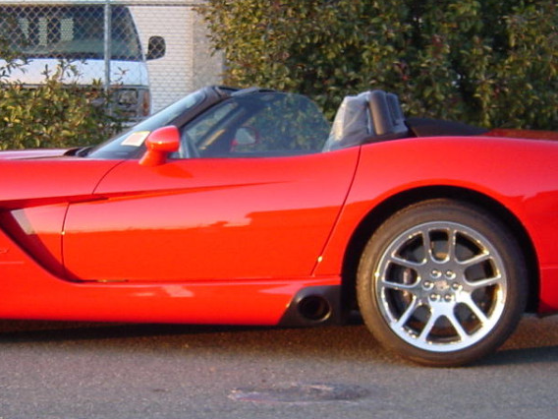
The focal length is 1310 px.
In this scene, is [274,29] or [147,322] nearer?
[147,322]

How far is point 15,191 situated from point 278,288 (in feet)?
4.37

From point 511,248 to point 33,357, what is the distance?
2.27m

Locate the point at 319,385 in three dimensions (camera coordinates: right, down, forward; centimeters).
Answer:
(18, 76, 568)

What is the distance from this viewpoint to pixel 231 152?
6205 millimetres

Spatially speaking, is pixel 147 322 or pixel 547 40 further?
pixel 547 40

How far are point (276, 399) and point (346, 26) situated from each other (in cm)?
552

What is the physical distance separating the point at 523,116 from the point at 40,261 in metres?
5.80

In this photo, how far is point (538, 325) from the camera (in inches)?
286

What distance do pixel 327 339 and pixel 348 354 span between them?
0.37 metres

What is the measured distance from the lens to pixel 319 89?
1066 centimetres

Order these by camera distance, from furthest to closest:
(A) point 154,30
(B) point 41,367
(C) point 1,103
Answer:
1. (A) point 154,30
2. (C) point 1,103
3. (B) point 41,367

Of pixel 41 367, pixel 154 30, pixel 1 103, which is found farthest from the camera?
pixel 154 30

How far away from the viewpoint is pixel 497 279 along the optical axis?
5.95 metres

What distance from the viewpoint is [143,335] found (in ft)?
22.2

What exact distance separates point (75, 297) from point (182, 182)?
2.39 feet

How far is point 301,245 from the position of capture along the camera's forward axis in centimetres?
596

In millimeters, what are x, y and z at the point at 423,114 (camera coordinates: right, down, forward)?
(1160, -760, 10646)

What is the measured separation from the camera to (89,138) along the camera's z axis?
10589mm

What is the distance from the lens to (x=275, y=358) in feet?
20.5

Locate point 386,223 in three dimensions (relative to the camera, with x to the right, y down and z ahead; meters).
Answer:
(0.49, 0.07, 6.00)

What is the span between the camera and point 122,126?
1125 cm
